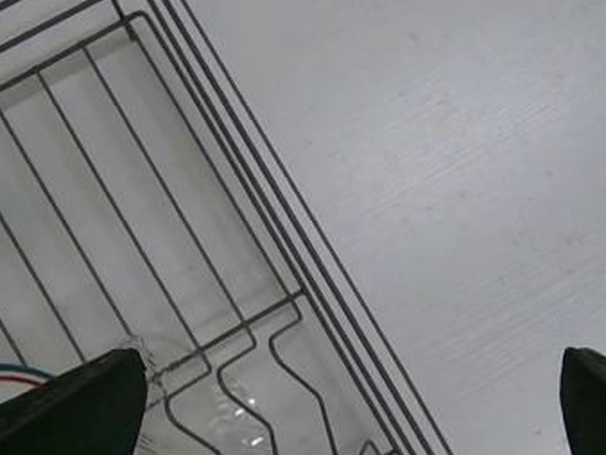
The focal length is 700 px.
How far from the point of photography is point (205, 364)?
1.406ft

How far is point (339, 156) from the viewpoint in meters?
0.44

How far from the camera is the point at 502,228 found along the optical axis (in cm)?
43.5

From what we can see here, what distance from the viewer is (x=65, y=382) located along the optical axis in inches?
4.88

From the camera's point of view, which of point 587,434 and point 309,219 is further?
point 309,219

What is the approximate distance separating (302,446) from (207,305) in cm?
10.4

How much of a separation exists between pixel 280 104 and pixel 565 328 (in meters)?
0.23

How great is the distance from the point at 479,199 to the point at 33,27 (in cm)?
29.3

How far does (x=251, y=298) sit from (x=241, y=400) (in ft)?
0.20

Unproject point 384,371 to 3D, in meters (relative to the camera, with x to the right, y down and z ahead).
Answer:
(0.050, 0.089, 0.426)

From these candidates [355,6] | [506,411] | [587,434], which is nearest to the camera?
[587,434]

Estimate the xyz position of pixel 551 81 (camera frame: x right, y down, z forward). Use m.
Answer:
(0.160, -0.094, 0.445)

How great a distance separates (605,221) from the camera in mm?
434

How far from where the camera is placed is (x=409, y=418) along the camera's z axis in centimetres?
42.1

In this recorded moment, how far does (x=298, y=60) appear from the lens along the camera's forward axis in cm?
45.1

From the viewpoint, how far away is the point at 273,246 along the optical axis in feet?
1.44

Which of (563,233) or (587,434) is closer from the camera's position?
(587,434)

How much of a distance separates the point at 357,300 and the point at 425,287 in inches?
1.71

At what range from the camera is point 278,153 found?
17.50 inches

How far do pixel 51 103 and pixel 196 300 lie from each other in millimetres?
149

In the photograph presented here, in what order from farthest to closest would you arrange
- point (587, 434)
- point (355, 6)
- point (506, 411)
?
point (355, 6), point (506, 411), point (587, 434)

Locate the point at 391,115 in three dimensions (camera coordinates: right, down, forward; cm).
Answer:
(5.6, -7.0, 44.5)
